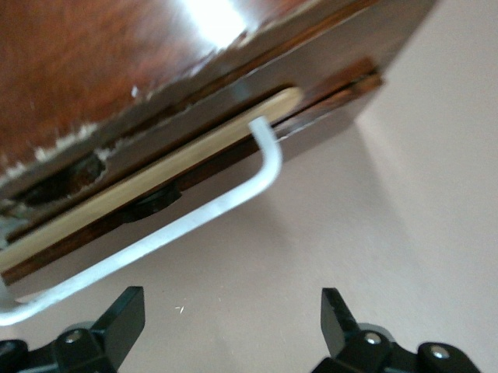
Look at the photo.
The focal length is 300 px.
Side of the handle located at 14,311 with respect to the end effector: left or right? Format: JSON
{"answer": "left"}
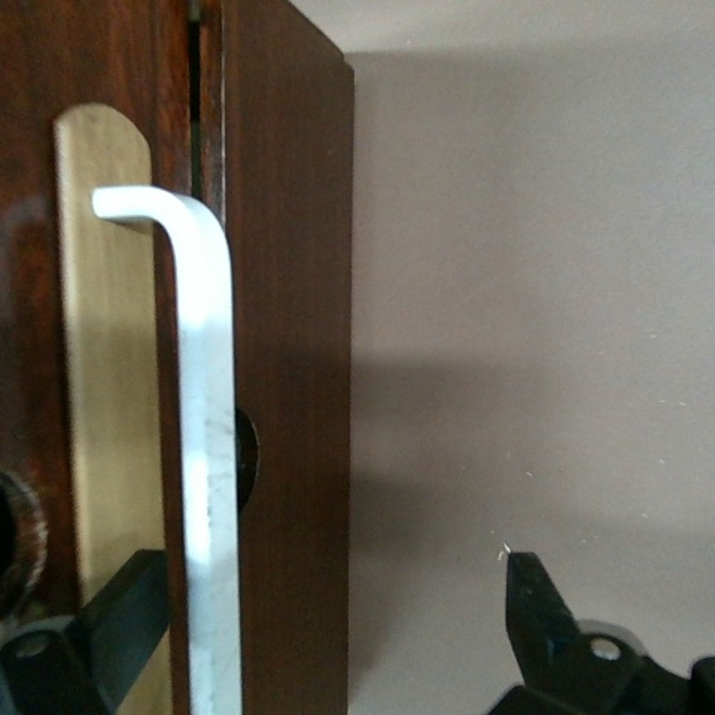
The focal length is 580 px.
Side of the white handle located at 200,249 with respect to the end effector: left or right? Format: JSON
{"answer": "left"}
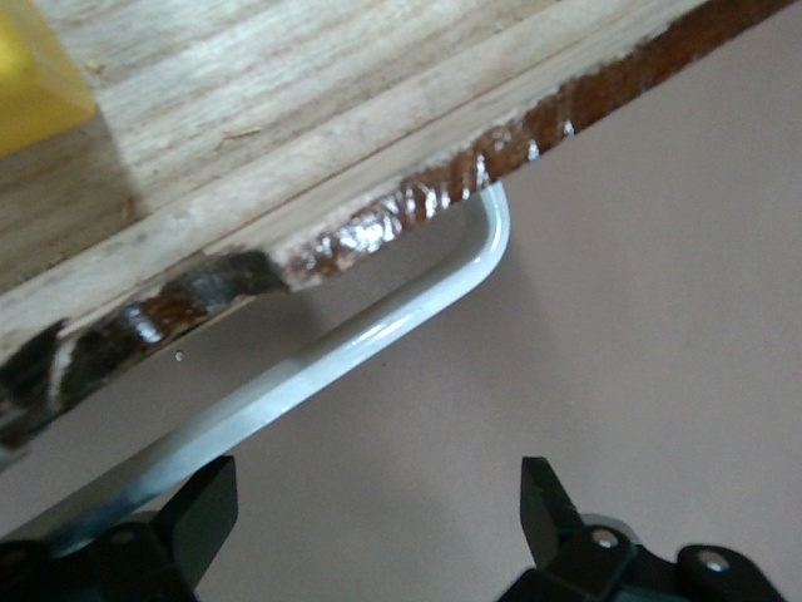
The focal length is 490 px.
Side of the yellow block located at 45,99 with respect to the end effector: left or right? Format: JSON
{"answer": "left"}
